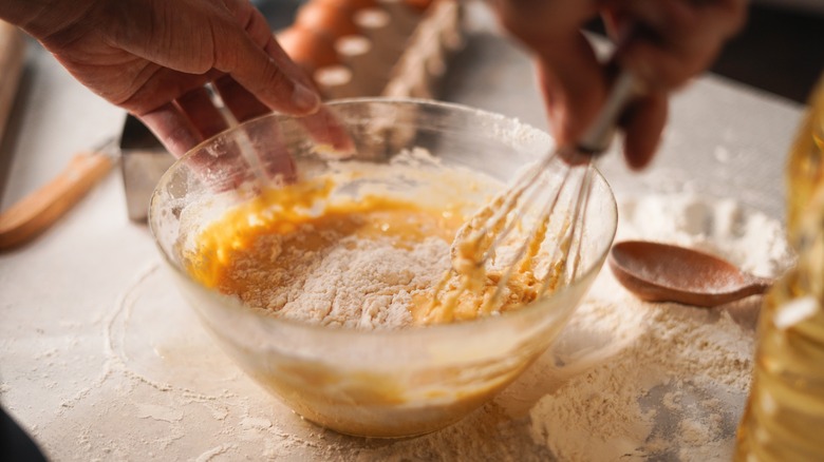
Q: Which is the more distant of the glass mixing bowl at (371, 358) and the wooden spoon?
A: wooden spoon
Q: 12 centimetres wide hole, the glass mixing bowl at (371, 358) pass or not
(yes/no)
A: No
